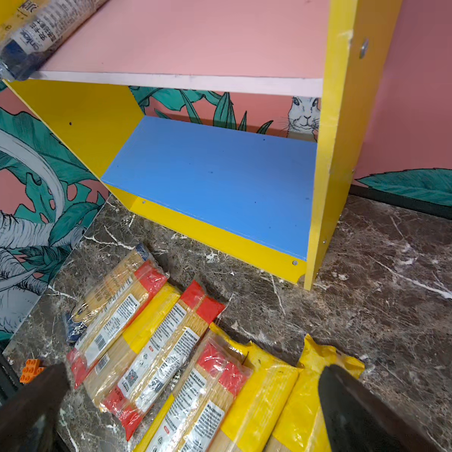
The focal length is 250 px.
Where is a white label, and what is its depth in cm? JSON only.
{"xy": [127, 308], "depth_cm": 54.9}
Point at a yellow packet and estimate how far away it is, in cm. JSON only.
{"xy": [298, 434], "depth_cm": 38.3}
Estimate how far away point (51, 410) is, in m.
0.085
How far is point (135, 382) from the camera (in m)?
0.493
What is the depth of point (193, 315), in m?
0.505
